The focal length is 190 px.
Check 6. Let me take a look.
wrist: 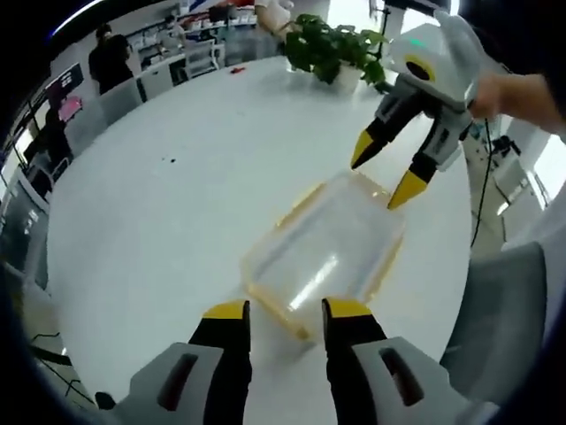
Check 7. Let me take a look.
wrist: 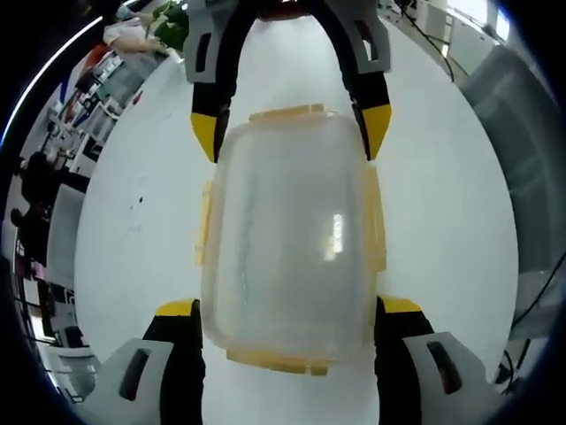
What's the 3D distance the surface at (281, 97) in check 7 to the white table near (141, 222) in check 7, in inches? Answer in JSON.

{"value_in": 11.7}

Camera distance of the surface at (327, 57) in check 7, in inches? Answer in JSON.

{"value_in": 10.2}

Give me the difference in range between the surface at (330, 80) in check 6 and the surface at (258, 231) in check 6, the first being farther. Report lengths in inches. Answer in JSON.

{"value_in": 9.9}

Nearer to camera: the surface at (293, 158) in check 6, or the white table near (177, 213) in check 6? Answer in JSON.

{"value": "white table near (177, 213) in check 6"}

